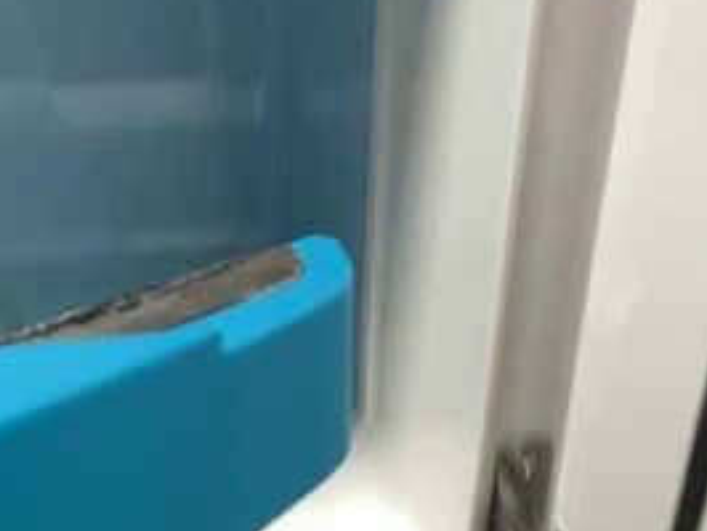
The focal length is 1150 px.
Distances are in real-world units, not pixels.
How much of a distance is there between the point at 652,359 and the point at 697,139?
0.037 metres

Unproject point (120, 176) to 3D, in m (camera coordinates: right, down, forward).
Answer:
(-0.078, -0.029, 0.397)

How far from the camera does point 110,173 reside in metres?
0.396

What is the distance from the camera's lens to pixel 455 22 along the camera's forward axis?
0.730 feet

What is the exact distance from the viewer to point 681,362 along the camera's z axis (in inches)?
7.25

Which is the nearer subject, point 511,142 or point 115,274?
point 511,142

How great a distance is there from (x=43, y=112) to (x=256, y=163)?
7.1cm

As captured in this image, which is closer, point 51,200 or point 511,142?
point 511,142

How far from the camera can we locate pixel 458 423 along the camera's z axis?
9.07 inches

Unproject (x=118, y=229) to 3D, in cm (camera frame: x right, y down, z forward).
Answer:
(-8.1, -1.2, 40.5)

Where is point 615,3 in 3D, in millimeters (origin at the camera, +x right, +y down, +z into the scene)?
(41, -40, 187)

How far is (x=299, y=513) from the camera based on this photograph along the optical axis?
0.914ft

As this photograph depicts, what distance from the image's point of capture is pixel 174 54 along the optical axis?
0.383 meters

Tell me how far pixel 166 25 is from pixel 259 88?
36 millimetres

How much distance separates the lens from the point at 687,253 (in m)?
0.180

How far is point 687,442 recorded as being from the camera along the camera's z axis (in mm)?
186

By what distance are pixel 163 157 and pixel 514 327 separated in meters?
0.214

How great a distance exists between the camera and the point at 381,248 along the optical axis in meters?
0.286

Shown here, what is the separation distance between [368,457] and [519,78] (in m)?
0.132

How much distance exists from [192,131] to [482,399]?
0.208 meters
